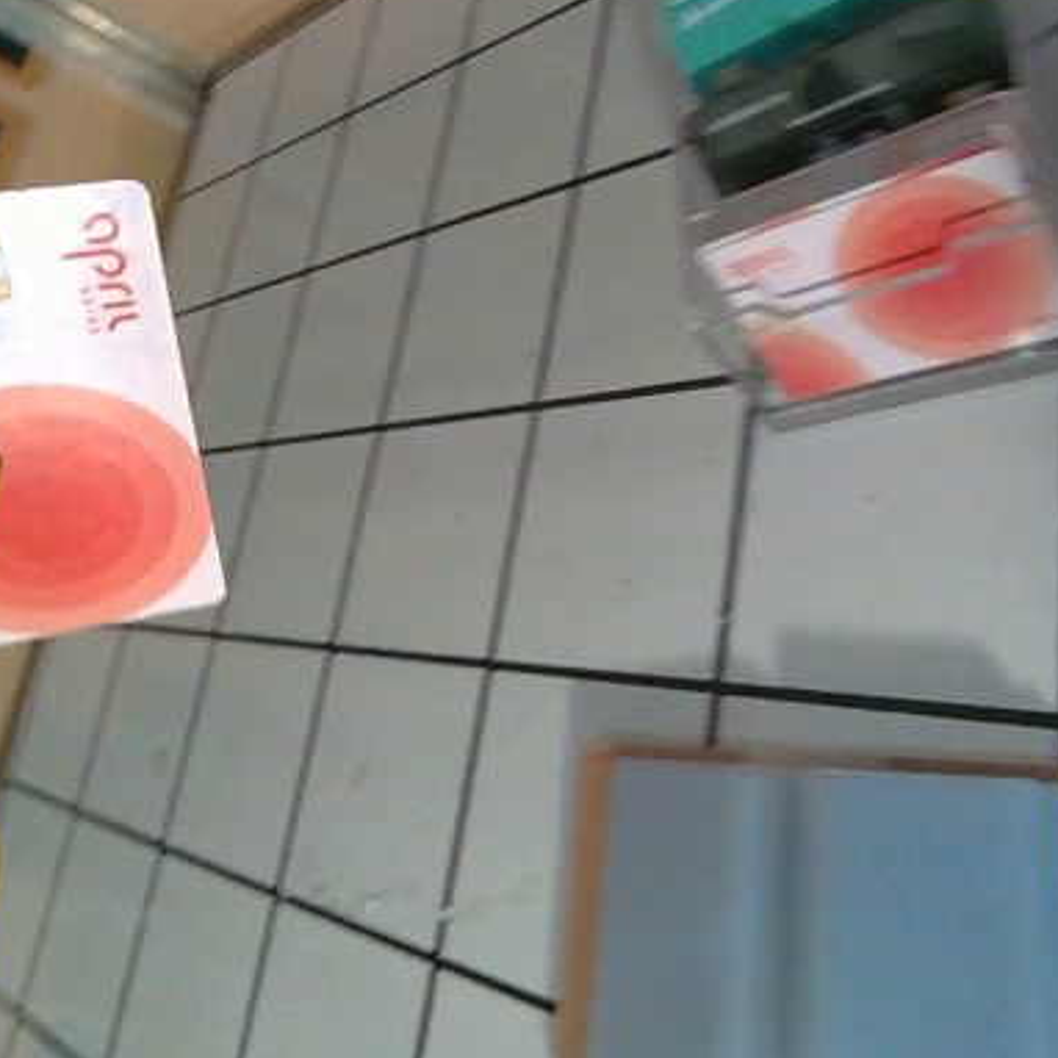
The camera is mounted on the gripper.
- camera to the red circle @ (981, 297) distance pls
- 280 millimeters
- Can you tell whether the red circle @ (981, 297) is broader than 100 millimeters?
- No
- Give the depth of the pink-white card @ (9, 311) relative to the camera.
- 165 millimeters
